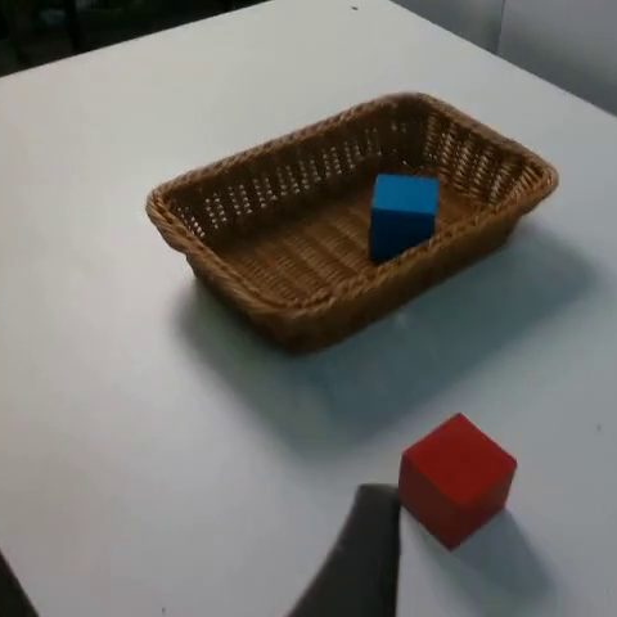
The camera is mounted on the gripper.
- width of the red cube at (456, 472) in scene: 6.7 centimeters
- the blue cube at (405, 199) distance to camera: 61.8 centimeters
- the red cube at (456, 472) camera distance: 45.1 centimeters
